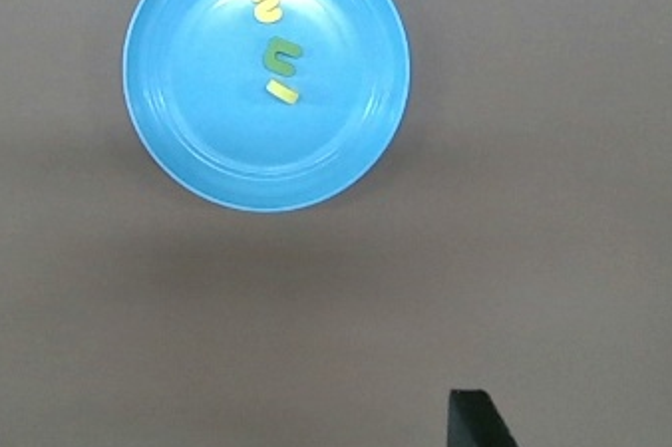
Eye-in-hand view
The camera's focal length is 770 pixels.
Q: pointing line of jaws within 0.043 m of the blue plate located at [263, 42]
(Y/N)
A: N
Q: How far is the blue plate located at [263, 42] beyond where the jaws currently end, along the gripper axis? Tell me briefly.
A: 0.387 m ahead.
